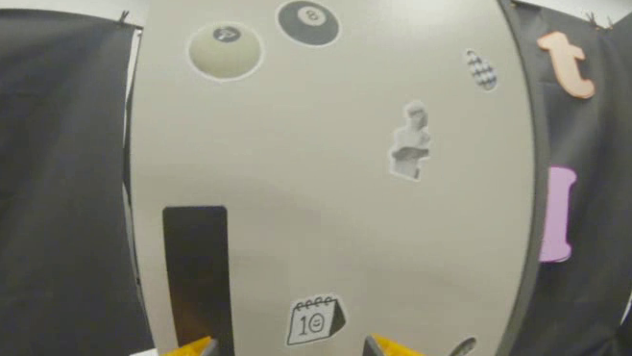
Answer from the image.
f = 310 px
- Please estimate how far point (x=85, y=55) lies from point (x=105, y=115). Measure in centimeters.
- 31.4 cm
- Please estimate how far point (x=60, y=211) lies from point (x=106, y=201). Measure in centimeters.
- 16.8 cm
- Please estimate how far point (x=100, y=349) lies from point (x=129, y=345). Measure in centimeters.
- 11.4 cm
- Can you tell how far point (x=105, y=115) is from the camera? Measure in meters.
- 0.865 m
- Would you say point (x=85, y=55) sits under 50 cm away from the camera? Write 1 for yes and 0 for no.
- 0
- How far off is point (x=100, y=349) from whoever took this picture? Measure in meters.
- 0.681 m
